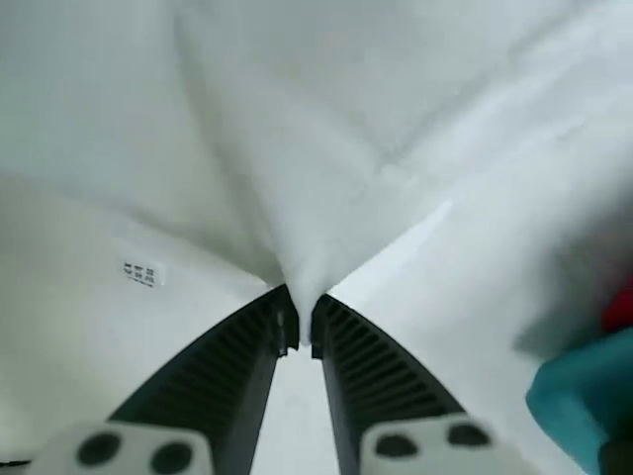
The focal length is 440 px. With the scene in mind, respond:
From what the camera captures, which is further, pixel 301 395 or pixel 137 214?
pixel 301 395

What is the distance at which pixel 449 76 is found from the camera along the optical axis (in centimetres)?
11.9

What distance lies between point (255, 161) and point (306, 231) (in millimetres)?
27

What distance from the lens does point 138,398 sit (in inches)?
3.35

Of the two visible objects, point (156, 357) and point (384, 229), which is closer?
point (384, 229)

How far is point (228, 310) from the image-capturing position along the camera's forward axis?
0.158 meters

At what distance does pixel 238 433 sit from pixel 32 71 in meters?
0.113

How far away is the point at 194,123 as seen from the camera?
128mm

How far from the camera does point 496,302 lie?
149mm

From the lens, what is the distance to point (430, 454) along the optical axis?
0.072 metres

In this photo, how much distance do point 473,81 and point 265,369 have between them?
0.092 m

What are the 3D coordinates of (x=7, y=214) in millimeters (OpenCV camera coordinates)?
(-104, -8, 145)

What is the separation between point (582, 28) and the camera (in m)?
0.111

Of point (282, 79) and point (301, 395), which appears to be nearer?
point (282, 79)

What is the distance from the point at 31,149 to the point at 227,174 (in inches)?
2.34

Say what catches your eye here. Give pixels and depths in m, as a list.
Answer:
- white shirt (297, 148): 0.130 m

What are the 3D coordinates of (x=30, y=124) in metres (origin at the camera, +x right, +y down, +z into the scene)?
(-0.087, -0.033, 0.131)

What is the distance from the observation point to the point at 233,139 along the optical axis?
0.425ft
